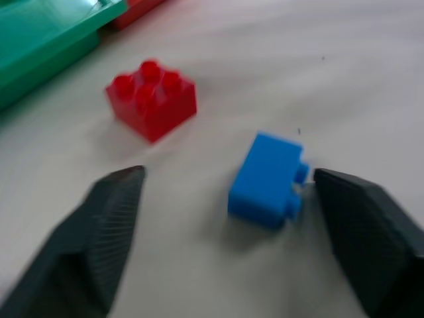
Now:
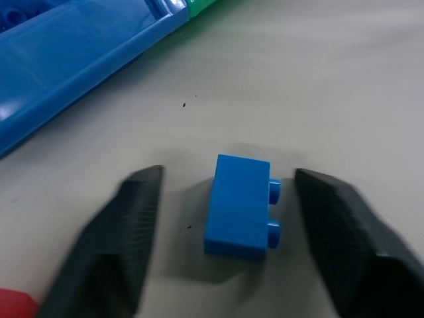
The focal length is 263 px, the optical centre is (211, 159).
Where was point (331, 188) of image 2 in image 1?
on the gripper
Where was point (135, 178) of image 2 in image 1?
on the gripper
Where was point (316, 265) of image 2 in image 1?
on the gripper
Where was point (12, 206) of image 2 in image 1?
out of view
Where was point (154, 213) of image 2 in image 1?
on the gripper
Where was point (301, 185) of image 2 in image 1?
on the gripper
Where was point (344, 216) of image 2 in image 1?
on the gripper
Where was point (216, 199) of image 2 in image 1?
moved
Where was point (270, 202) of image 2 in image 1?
on the gripper
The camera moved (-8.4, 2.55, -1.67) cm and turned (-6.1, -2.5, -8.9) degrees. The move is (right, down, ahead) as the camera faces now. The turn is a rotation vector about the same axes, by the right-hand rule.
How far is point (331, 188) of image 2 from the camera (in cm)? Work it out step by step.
Match in image 1: it moves with the camera, so can't triangulate
Depth ≈ 7.8 cm
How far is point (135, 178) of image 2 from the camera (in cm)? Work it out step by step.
Match in image 1: it moves with the camera, so can't triangulate
Depth ≈ 8.8 cm
